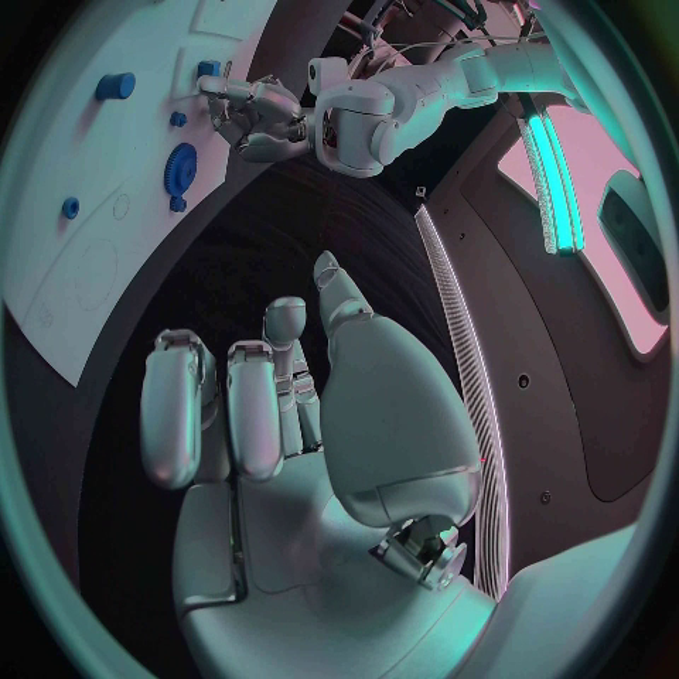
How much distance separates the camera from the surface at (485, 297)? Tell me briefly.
It's 1.34 meters away.

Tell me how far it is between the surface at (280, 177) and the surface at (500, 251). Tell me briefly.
Somewhere around 1.93 meters.

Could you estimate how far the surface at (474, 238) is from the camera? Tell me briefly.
1.58 meters from the camera.

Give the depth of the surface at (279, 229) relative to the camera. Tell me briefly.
Roughly 0.97 meters from the viewpoint.

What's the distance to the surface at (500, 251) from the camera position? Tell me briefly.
Maybe 1.28 meters.

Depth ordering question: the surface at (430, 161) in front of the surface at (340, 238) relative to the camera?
No

